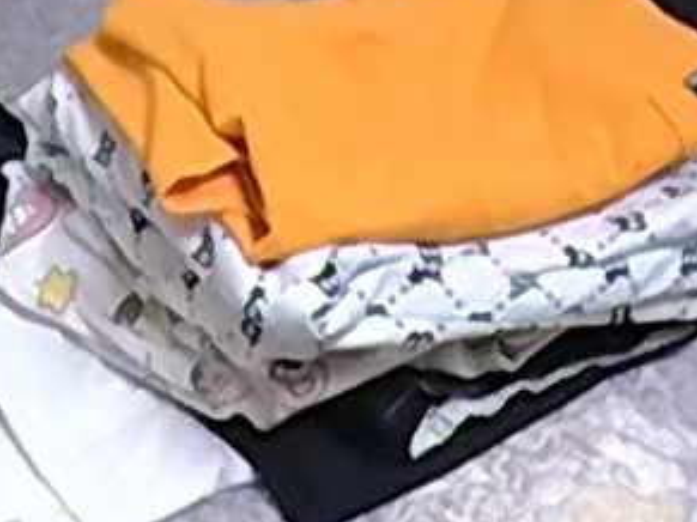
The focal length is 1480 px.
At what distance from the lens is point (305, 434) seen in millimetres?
609

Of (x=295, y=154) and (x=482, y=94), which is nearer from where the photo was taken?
(x=295, y=154)

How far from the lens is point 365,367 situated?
0.599 meters

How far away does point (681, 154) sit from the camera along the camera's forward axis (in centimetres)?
64.2

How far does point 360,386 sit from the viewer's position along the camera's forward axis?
61.2 centimetres

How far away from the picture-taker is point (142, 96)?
0.624 metres

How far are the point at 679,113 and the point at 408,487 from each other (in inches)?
7.80

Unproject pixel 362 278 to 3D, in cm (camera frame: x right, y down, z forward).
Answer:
(0.5, 0.7, 56.5)

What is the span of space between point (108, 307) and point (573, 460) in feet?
0.706

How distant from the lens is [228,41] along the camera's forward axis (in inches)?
24.94

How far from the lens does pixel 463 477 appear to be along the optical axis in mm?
635

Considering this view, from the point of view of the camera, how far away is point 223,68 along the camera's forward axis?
618 millimetres

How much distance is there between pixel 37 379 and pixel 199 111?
142 mm

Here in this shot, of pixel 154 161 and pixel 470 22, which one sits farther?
pixel 470 22

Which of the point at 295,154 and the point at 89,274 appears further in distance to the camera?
the point at 89,274

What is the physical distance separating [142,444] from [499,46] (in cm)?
24.8

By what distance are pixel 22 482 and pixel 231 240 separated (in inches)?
5.45

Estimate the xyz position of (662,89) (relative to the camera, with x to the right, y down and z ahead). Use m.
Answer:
(0.135, -0.074, 0.637)

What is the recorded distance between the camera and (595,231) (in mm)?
626

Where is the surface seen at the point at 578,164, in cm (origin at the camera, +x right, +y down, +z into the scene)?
(9.8, -4.1, 63.0)

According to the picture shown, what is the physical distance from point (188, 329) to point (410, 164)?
116mm
